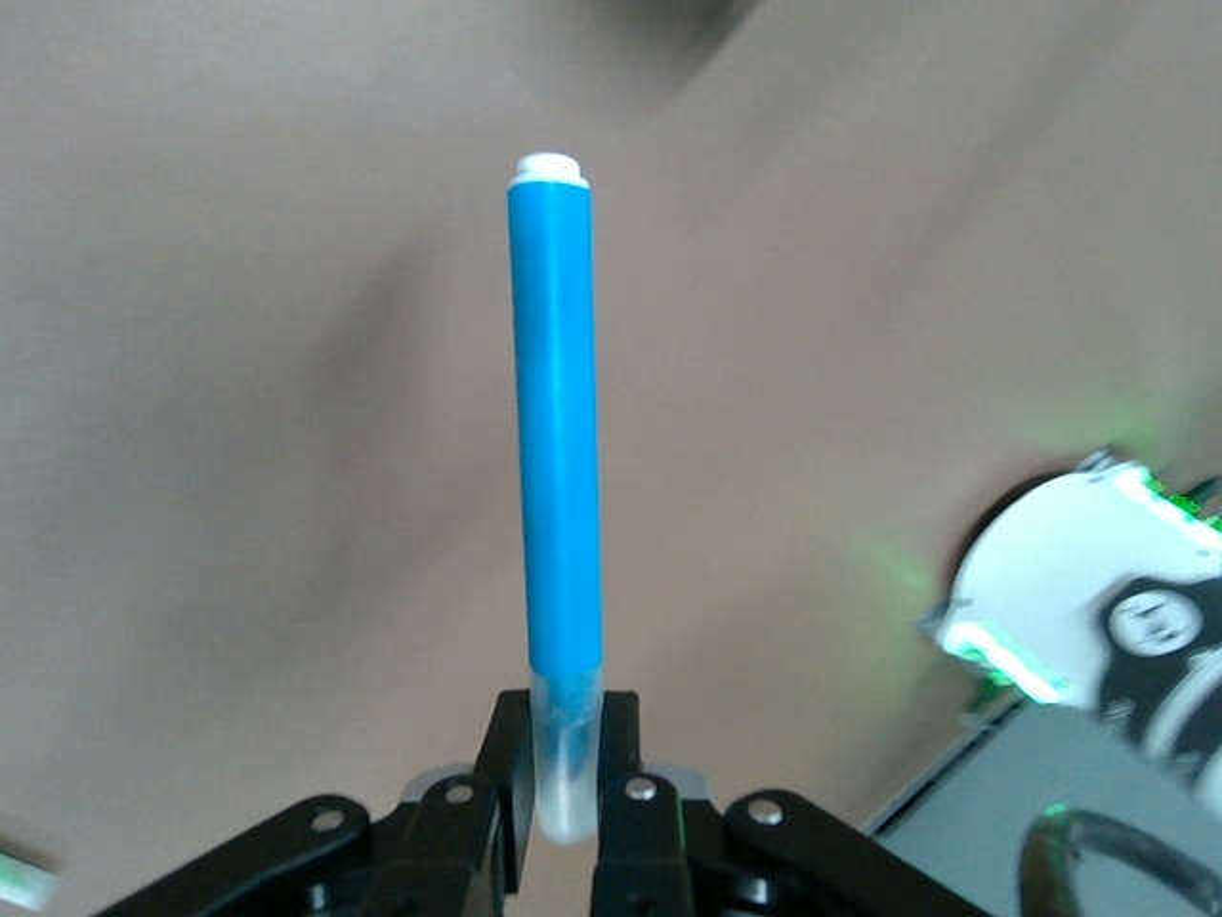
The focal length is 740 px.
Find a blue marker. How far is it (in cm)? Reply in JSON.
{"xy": [560, 440], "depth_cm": 13.0}
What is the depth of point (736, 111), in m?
0.312
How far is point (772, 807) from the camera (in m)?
0.108
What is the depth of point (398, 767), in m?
0.431
